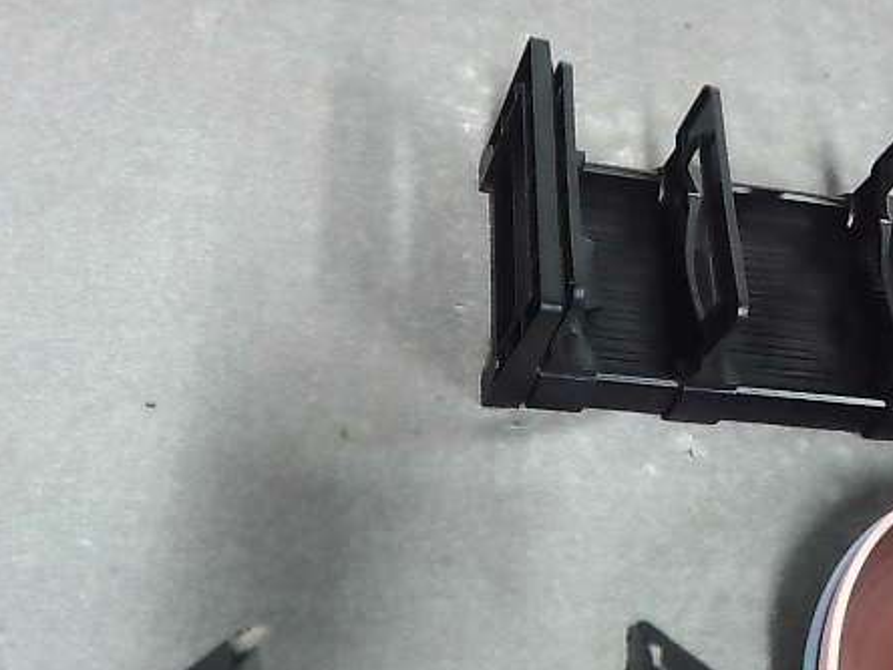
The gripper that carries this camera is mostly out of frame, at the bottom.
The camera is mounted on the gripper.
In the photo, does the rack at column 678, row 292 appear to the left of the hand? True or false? false
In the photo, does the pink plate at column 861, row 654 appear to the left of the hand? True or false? false
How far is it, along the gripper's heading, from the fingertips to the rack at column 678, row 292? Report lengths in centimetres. 28.4
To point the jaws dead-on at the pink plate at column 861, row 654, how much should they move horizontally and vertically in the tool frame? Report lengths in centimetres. 15.6 right; 12.9 down
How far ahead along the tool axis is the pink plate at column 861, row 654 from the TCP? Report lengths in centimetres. 19.2
